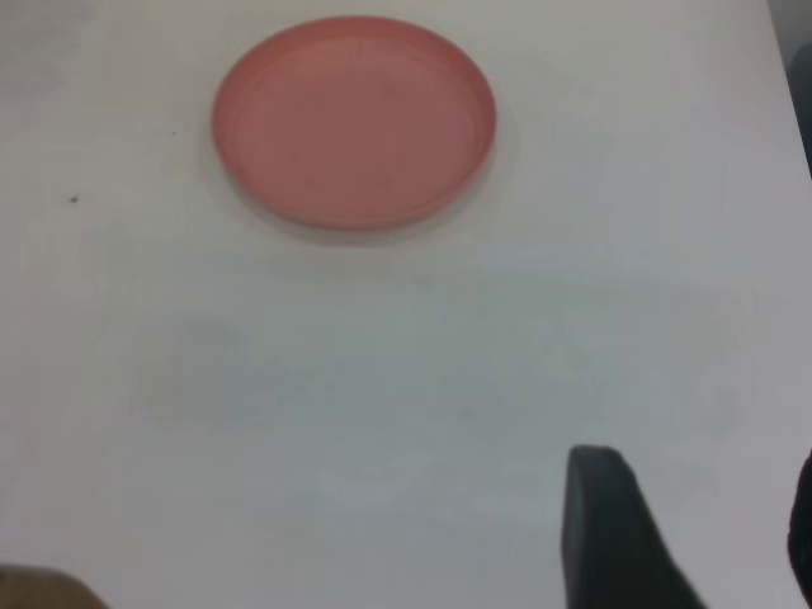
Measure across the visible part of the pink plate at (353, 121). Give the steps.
Real span ~ 20.4 cm
Edge pixels: (213, 123), (495, 123)
Span in pixels = 495 - 213 = 282 px
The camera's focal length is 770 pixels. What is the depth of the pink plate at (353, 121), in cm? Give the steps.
Depth = focal length * real span / span in pixels = 770 * 20.4 / 282 = 55.7 cm
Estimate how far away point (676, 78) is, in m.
0.599
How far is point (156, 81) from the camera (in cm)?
59.6
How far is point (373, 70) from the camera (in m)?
0.599
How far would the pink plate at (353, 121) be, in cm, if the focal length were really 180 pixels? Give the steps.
Depth = focal length * real span / span in pixels = 180 * 20.4 / 282 = 13.0 cm
